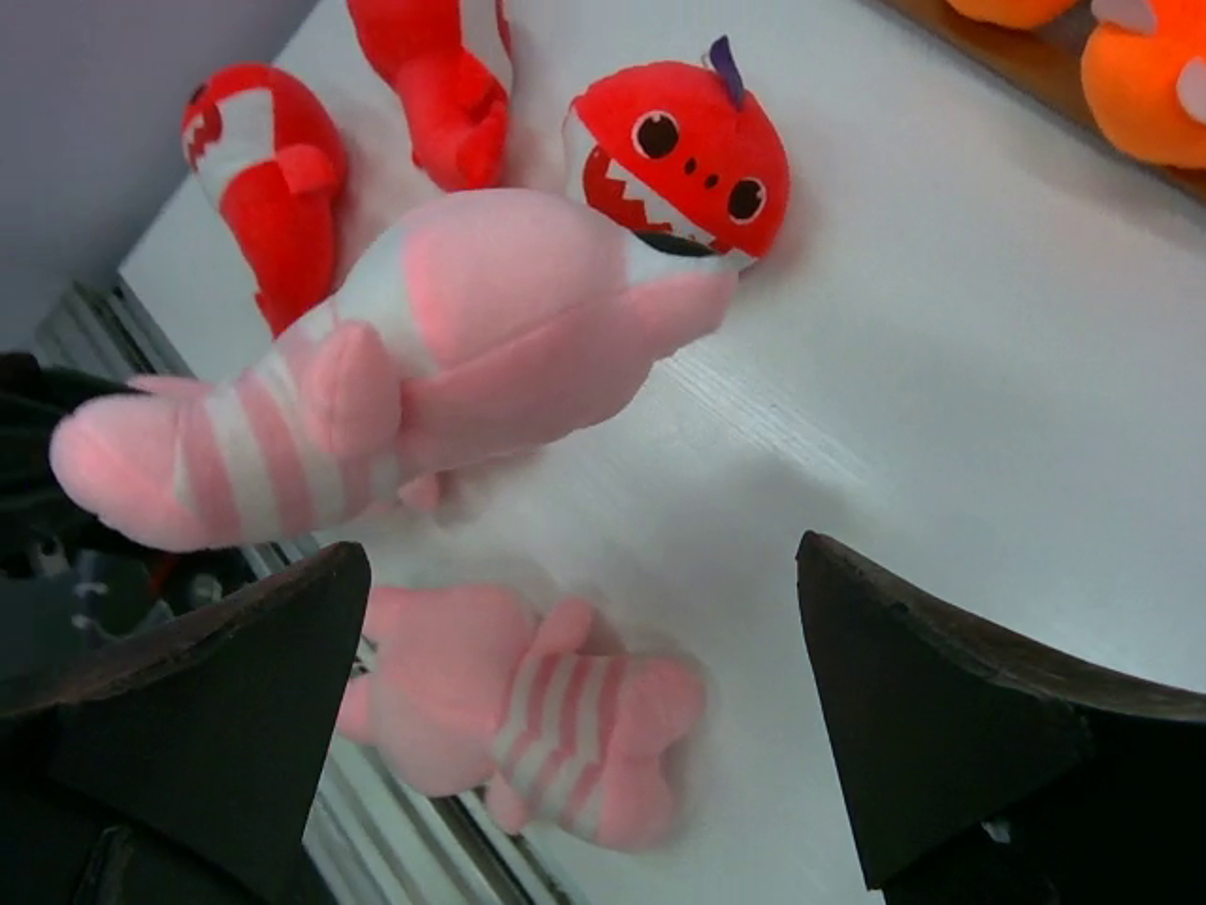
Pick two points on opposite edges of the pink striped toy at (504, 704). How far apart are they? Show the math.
True size ≈ 16.0 cm
Edge pixels: (374, 671), (667, 747)
Apparent size = √((667 − 374)² + (747 − 671)²) = 303 px
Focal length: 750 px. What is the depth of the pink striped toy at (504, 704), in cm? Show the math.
Distance = focal length × true size ÷ apparent size = 750 × 16.0 ÷ 303 = 39.6 cm
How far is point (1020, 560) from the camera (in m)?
0.357
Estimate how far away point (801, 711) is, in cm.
38.0
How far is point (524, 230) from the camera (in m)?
0.199
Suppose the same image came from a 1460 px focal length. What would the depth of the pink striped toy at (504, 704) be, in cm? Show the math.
Distance = focal length × true size ÷ apparent size = 1460 × 16.0 ÷ 303 = 77.1 cm
